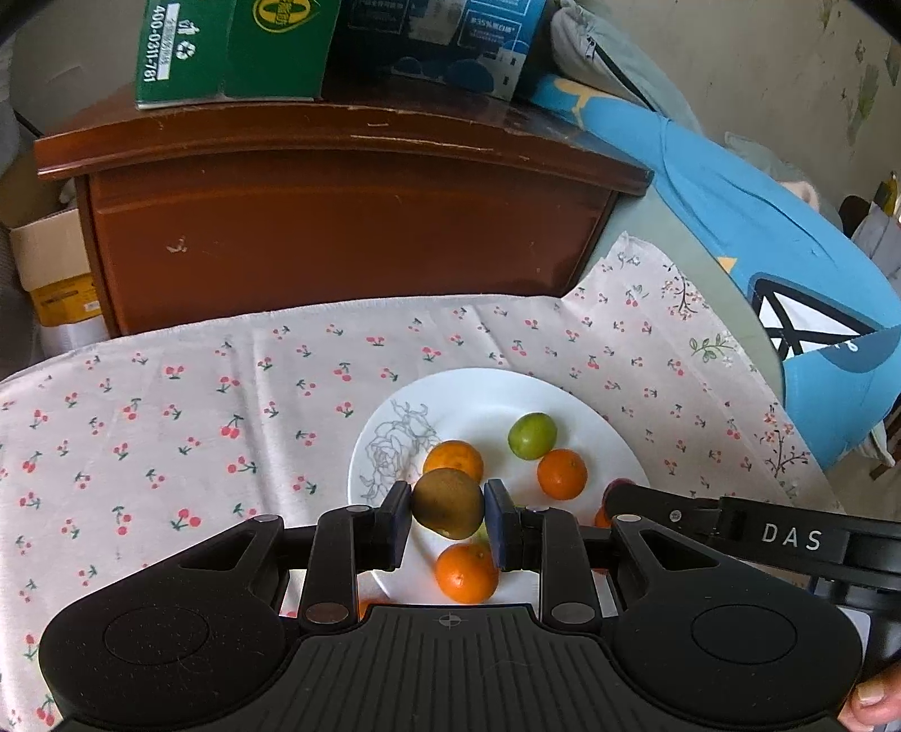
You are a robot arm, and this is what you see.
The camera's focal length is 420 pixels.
Q1. Would the tangerine seen at (561, 468) need a longer hook than the kiwi to pull it in to the camera?
A1. yes

Q2. Were both items moved onto the same ray from the camera without changing their distances, which would be the occluded one, the tangerine seen at (561, 468) or the kiwi?
A2. the tangerine

